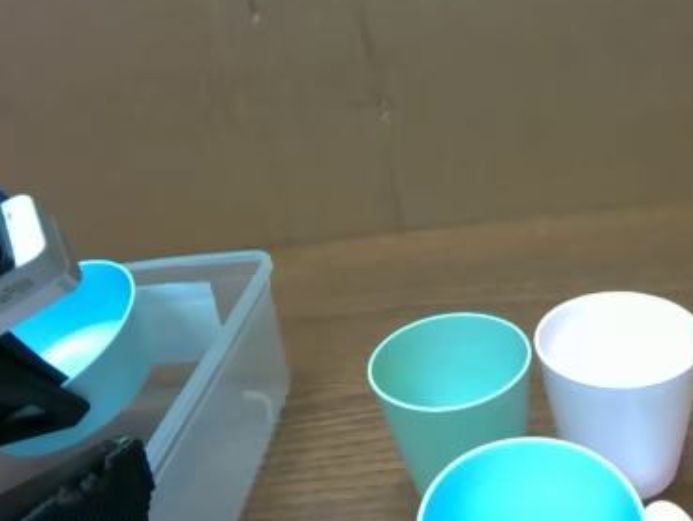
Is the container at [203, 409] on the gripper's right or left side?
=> left
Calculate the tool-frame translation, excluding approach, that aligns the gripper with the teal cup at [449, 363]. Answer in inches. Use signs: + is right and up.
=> [0.4, -4.8]
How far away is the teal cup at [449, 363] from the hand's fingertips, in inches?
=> 9.4
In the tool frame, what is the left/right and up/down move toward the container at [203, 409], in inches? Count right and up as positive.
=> [-4.1, -4.4]
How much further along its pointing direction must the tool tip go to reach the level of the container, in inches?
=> 6.0
